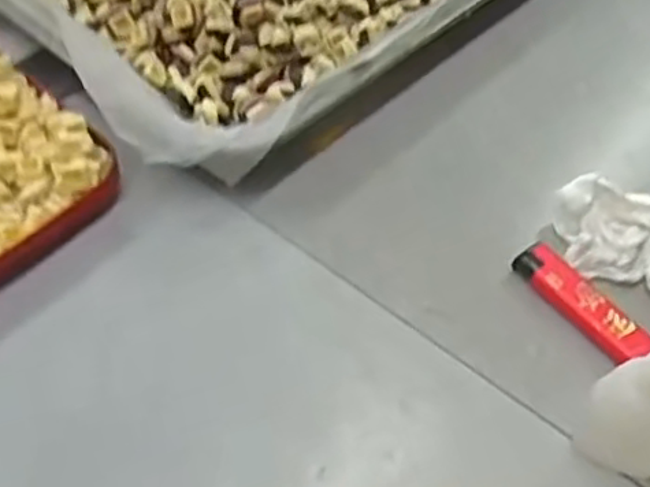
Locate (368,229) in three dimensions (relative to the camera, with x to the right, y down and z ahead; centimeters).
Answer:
(2.2, -0.7, 37.1)

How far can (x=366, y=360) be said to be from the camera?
12.66 inches

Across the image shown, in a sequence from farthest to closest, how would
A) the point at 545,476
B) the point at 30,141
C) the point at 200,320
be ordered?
the point at 30,141 > the point at 200,320 > the point at 545,476

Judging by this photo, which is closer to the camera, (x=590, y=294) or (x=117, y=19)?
(x=590, y=294)

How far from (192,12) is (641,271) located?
25.4cm

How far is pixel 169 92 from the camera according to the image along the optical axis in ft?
1.268

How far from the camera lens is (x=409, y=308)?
337mm

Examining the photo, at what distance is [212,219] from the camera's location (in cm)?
36.4

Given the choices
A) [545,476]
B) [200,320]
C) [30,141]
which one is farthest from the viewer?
[30,141]

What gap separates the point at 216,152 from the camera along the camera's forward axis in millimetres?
355

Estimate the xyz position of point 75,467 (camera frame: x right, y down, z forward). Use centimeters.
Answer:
(-8.6, 7.7, 29.0)

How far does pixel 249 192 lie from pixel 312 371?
0.314 feet

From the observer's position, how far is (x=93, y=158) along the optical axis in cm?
35.6

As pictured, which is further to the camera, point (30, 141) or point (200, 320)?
point (30, 141)

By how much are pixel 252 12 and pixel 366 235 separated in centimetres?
13.9

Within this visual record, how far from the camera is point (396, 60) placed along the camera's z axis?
39.8 centimetres

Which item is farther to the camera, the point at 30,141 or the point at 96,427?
the point at 30,141

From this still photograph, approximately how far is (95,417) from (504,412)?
154 mm

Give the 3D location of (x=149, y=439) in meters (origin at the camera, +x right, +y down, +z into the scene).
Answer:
(-0.063, 0.071, 0.300)

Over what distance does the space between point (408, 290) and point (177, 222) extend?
0.357 feet

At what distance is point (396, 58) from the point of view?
39.8cm

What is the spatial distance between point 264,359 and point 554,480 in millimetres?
121

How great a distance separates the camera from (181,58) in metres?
0.405
